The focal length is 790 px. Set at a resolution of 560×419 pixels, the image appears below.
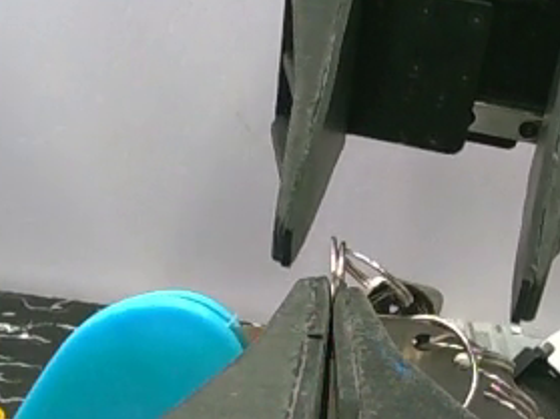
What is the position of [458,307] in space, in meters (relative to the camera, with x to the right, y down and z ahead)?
(0.179, 0.098, 0.777)

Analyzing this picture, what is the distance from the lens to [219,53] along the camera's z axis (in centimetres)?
68.1

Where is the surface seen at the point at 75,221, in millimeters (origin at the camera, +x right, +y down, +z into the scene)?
(-192, 11, 762)

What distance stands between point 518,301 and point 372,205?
0.559 metres

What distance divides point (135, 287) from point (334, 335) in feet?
2.255

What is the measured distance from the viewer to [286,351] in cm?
10.4

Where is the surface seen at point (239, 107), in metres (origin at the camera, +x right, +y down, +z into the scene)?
(-0.034, -0.090, 0.698)

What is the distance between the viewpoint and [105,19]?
67.7cm

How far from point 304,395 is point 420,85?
0.159 metres

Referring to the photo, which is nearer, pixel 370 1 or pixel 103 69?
pixel 370 1

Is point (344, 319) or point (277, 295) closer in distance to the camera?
point (344, 319)

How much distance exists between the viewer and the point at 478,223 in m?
0.734

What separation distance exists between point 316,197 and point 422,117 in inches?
2.35

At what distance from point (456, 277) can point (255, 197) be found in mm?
212

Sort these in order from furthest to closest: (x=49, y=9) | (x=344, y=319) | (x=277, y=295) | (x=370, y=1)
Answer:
(x=277, y=295) > (x=49, y=9) > (x=370, y=1) > (x=344, y=319)

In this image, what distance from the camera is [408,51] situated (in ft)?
0.745

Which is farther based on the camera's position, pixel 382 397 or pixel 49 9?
pixel 49 9

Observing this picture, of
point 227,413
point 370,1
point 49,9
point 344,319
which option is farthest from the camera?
point 49,9

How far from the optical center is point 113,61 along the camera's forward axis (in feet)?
2.269

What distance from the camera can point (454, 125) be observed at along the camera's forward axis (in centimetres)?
23.6

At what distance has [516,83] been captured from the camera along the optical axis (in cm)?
22.9

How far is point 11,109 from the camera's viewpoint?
0.721 m

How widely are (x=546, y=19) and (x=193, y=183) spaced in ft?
1.767
